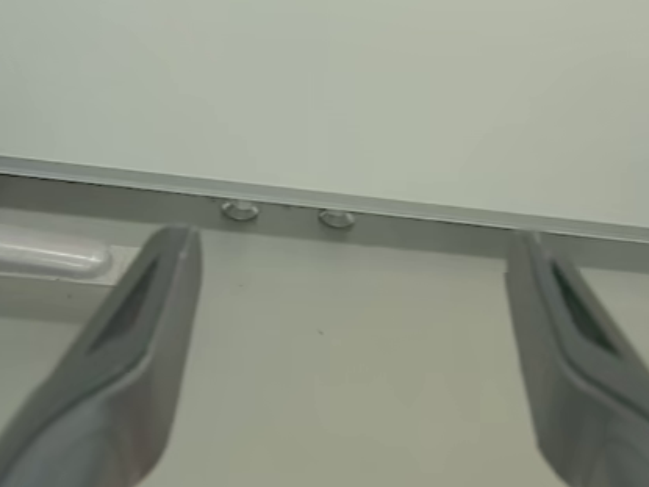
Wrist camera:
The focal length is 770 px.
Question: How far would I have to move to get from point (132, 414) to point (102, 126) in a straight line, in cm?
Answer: About 64.1 centimeters.

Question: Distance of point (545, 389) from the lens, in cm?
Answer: Estimated at 8.6 centimeters.

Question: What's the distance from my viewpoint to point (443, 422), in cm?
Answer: Its depth is about 66.1 centimeters.

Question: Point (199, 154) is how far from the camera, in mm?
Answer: Maybe 708 millimeters.

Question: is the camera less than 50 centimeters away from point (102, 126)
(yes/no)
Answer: no

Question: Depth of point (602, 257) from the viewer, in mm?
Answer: Approximately 865 millimeters.

